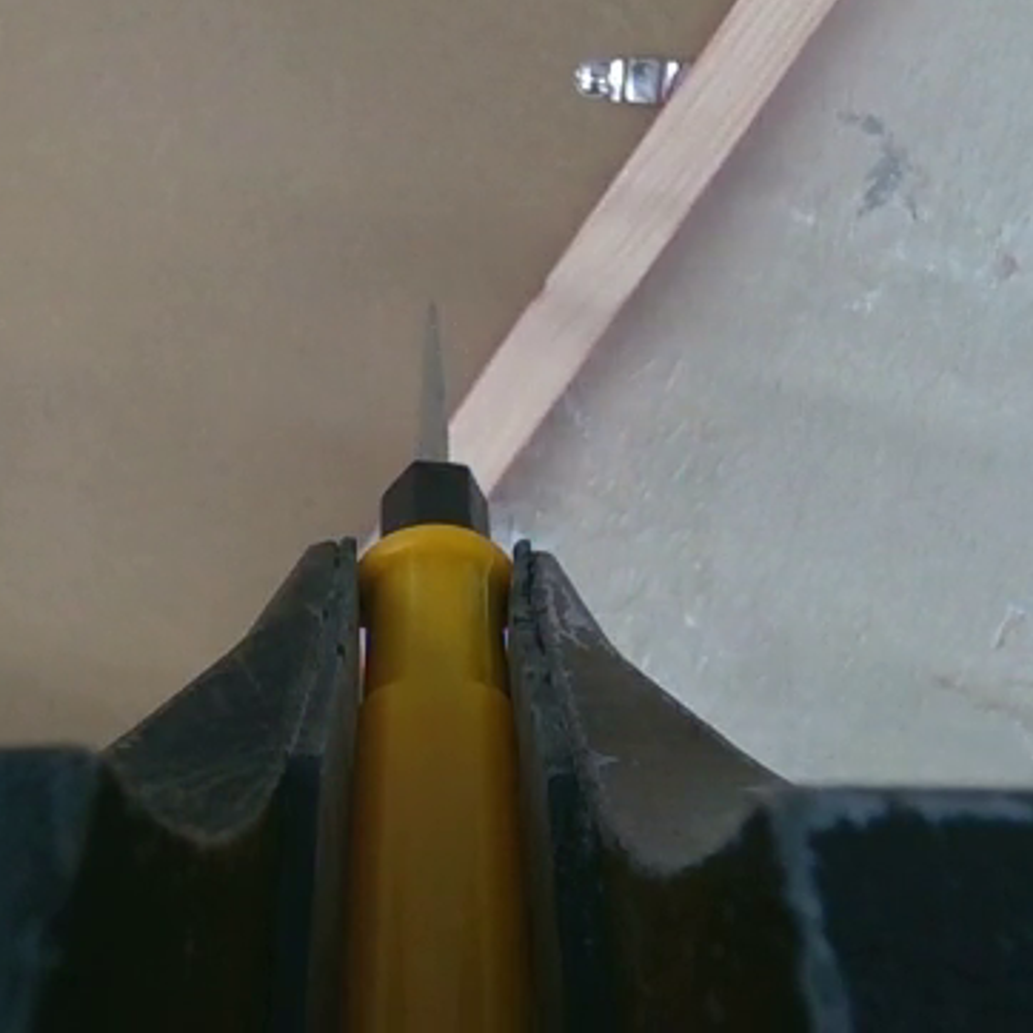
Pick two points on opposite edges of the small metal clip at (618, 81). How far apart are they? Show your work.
True span: about 2.0 cm
Opposite edges: (574, 81), (677, 81)
Span in the image = 677 - 574 = 103 px
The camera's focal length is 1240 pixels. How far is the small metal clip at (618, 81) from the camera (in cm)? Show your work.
Depth = focal length * true span / span in the image = 1240 * 2.0 / 103 = 24.1 cm
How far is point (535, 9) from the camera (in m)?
0.236
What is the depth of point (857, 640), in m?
0.250
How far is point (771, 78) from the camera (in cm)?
23.5
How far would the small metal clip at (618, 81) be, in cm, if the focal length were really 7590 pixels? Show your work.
Depth = focal length * true span / span in the image = 7590 * 2.0 / 103 = 147.4 cm
